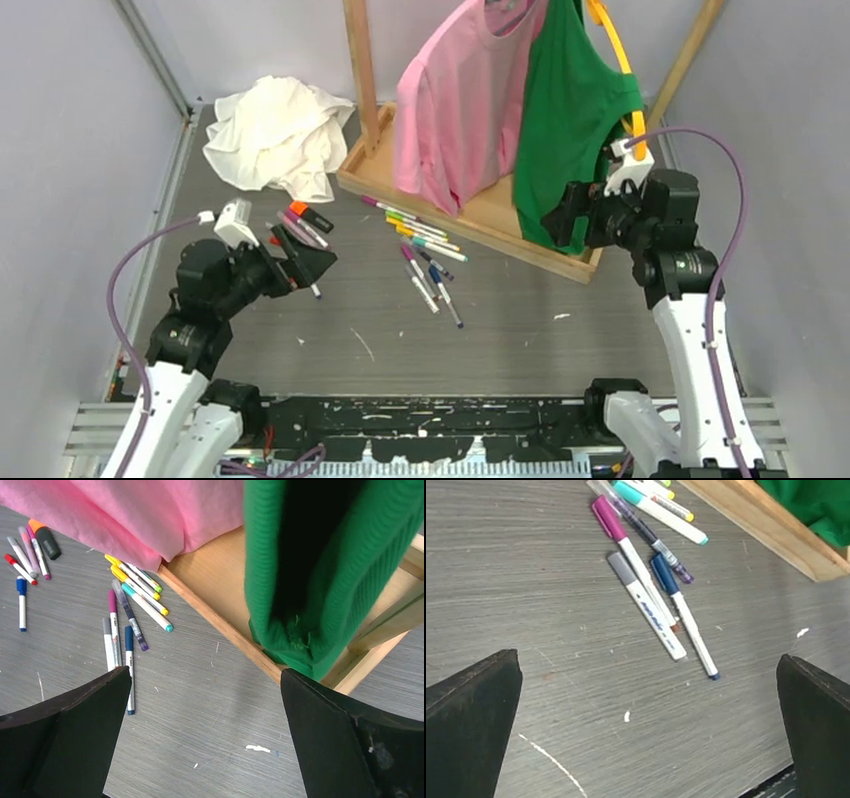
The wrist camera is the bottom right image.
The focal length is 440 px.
Which is further off, the spot at pixel column 528, row 678 or the spot at pixel column 661, row 726?
Between the spot at pixel column 528, row 678 and the spot at pixel column 661, row 726, the one lying at greater depth is the spot at pixel column 661, row 726.

Checking: how far is the pens at column 632, row 558 from my camera right now? Round it.
The range from the camera to the pens at column 632, row 558 is 0.38 m.

What is the depth value of the spot at pixel column 473, row 671? Round it.
In this image, the depth of the spot at pixel column 473, row 671 is roughly 0.12 m.

The spot at pixel column 446, row 704 and the spot at pixel column 486, row 602: which of them is farther from the lens?
Looking at the spot at pixel column 446, row 704 and the spot at pixel column 486, row 602, the one further back is the spot at pixel column 486, row 602.

Determine the distance from the pens at column 632, row 558 to the spot at pixel column 486, row 602. Round it.
A string stretched from the pens at column 632, row 558 to the spot at pixel column 486, row 602 would measure 0.13 m.

the depth at the spot at pixel column 435, row 589? Round it.
From the viewpoint of this photo, the spot at pixel column 435, row 589 is 0.29 m away.

Distance of the spot at pixel column 528, row 691 from the lens? Round it.
From the viewpoint of this photo, the spot at pixel column 528, row 691 is 0.32 m away.

